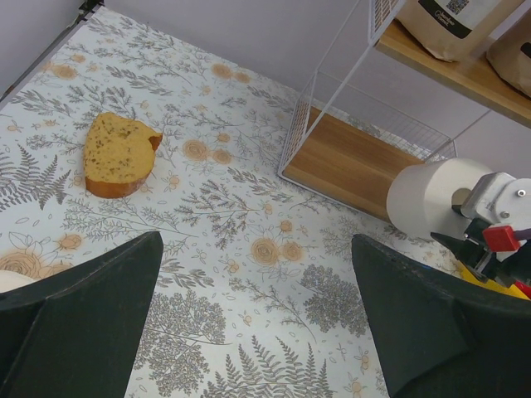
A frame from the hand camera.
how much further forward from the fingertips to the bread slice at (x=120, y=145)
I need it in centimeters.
That'd be 23.7 cm.
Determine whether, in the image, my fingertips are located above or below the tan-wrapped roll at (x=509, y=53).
In the image, the fingertips are below the tan-wrapped roll at (x=509, y=53).
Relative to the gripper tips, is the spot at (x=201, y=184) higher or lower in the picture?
The spot at (x=201, y=184) is higher in the picture.
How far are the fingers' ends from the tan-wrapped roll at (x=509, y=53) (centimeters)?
It measures 40.8 cm.
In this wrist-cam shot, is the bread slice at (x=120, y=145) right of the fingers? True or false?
False.
